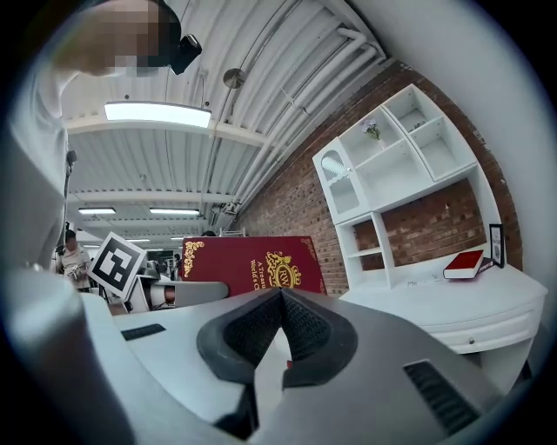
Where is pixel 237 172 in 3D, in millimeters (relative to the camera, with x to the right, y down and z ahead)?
(-885, -1031, 2559)

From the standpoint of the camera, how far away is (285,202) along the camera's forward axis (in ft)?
6.567

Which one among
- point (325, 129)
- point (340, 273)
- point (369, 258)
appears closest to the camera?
point (369, 258)

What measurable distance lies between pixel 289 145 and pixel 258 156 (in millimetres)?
464

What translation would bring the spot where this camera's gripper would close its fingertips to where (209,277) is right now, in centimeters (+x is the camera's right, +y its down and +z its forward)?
(-10.1, 3.3, 7.2)

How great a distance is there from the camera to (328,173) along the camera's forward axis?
39.08 inches

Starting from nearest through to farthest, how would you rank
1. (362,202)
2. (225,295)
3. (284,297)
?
(284,297) → (225,295) → (362,202)

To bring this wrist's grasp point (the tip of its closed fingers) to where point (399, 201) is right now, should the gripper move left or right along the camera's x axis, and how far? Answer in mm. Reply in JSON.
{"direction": "right", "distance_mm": 712}

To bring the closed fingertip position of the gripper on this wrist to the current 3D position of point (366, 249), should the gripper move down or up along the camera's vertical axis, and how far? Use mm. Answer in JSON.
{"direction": "down", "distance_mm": 182}

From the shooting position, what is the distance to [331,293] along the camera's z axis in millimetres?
1284

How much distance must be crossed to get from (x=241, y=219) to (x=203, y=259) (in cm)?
364.3

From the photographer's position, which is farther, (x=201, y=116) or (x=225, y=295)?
(x=201, y=116)

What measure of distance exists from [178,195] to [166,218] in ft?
4.245

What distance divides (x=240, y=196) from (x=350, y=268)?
103.96 inches

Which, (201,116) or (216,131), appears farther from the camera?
(216,131)

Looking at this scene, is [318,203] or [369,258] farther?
[318,203]

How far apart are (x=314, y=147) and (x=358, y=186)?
101.3cm

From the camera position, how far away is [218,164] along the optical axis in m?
2.232

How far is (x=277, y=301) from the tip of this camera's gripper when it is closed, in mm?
16

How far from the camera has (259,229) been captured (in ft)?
8.888

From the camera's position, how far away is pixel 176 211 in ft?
8.584

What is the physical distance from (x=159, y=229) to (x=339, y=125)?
5154 millimetres

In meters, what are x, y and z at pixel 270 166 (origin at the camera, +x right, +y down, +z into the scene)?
(-0.156, -0.912, 2.046)

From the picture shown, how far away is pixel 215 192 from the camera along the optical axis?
3085mm

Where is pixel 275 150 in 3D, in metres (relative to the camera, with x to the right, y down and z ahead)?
(-0.061, -1.009, 1.720)

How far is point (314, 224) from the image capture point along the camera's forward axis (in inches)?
59.78

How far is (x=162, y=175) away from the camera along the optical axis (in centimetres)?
199.1
